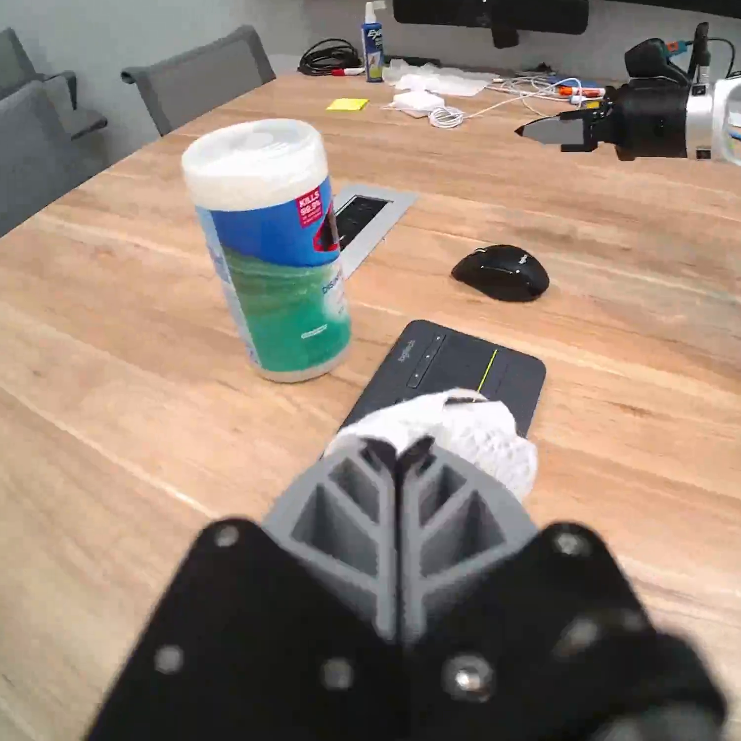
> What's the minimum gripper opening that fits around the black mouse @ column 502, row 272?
6.3 centimeters
